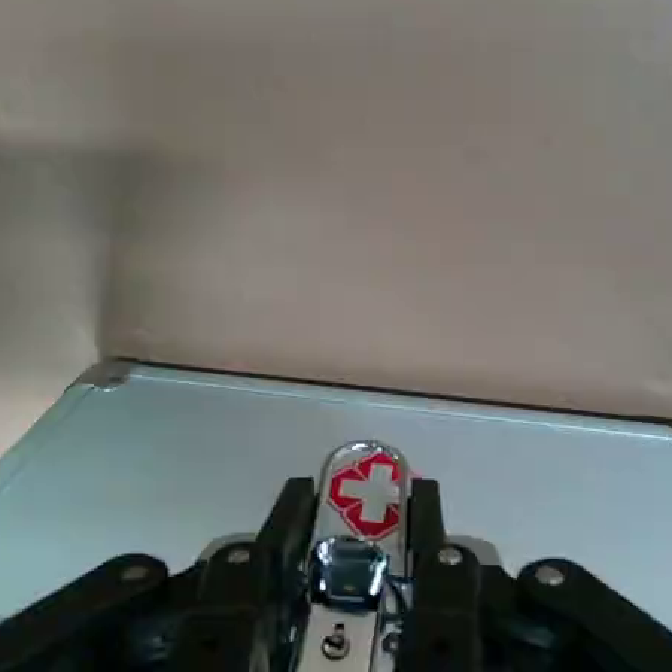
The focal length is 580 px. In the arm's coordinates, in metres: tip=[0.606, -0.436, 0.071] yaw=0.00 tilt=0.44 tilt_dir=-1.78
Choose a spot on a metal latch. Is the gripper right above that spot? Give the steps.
Metal latch: pixel (368, 495)
Going straight down, the gripper lands at: (363, 510)
Gap right in the picture ≈ 0.000 m
Gap up in the picture ≈ -0.003 m
Picture right, in the arm's axes = (cos(yaw), sin(yaw)) = (cos(0.00), sin(0.00)) = (1.000, 0.000)
Picture up, in the arm's axes = (-sin(yaw), cos(yaw)) = (0.000, 1.000)
Move = gap right × picture right + gap up × picture up = 0.000 × (1.000, 0.000) + (-0.003) × (0.000, 1.000) = (0.000, -0.003) m
Goal = tip + move = (0.606, -0.436) + (0.000, -0.003) = (0.606, -0.439) m
Length of the move = √(0.000² + (-0.003)²) = 0.003 m
Lined up (within 0.02 m)? 0.003 < 0.02, so yes
